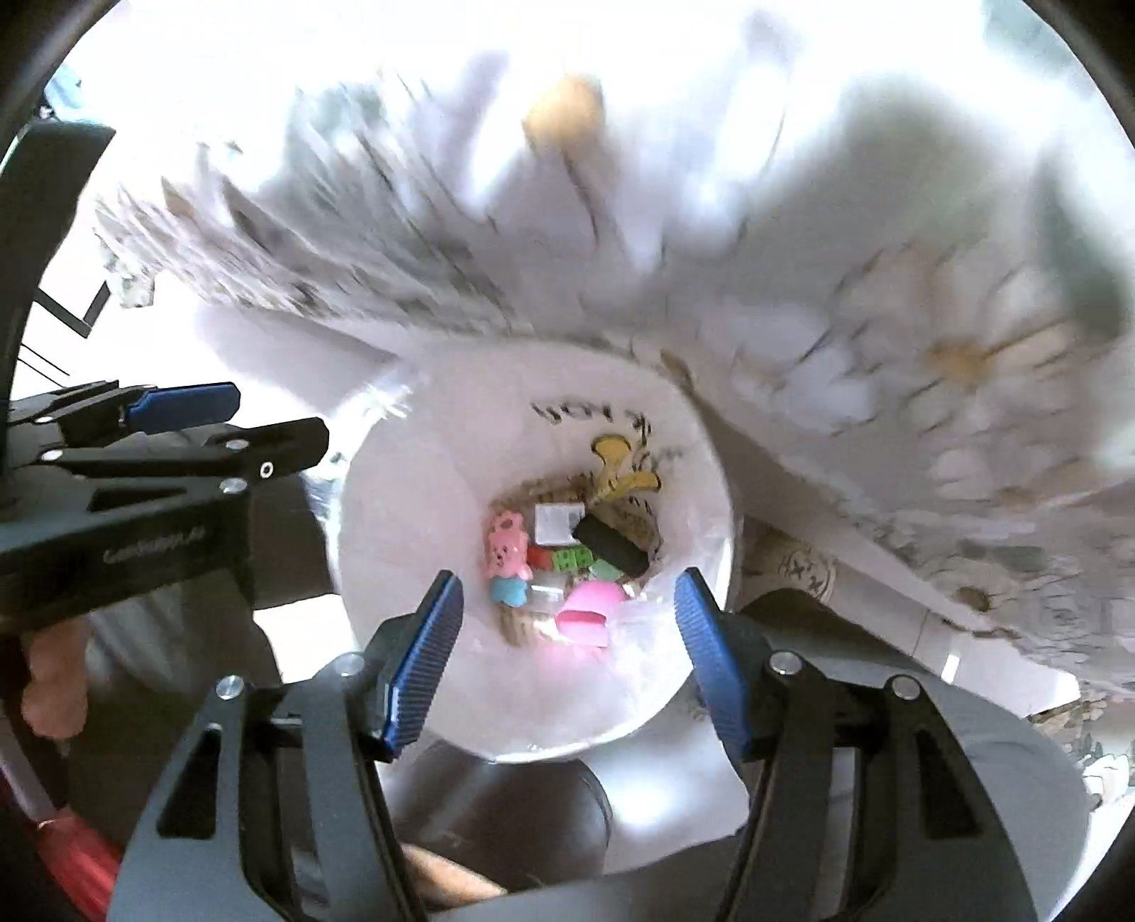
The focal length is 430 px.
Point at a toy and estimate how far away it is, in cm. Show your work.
Position in the image: (506, 532)
Edge pixels: (509, 577), (510, 512)
Apparent span = sqrt((510 - 509)**2 + (577 - 512)**2) = 65 px
Real span ~ 7.0 cm
Distance = focal length * real span / apparent span = 430 * 7.0 / 65 = 46.3 cm
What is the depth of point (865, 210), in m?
0.047
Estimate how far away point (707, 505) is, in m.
0.232
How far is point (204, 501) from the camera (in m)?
0.069
